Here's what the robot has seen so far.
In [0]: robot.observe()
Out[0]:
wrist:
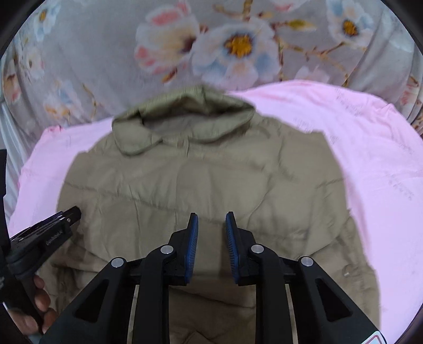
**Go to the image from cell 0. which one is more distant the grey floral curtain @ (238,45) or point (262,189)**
grey floral curtain @ (238,45)

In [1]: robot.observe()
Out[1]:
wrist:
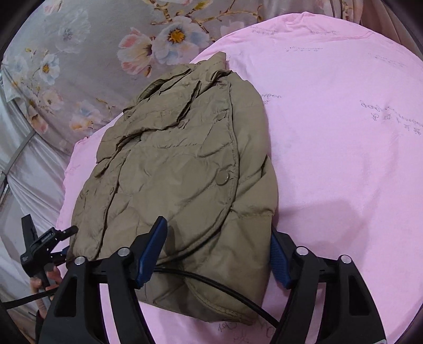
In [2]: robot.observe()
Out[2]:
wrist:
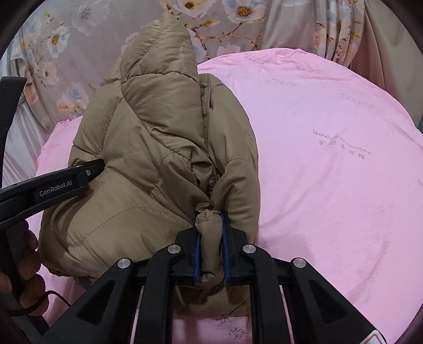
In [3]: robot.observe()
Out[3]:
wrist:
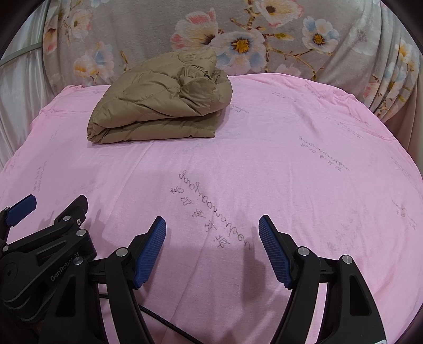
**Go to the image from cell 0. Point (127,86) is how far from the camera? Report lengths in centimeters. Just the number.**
36.4

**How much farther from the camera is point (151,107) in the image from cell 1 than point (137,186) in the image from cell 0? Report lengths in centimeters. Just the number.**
8.4

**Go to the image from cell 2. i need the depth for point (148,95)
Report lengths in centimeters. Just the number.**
11.0

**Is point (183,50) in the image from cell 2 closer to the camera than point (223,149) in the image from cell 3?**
Yes.

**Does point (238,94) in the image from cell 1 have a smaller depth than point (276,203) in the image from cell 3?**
No.

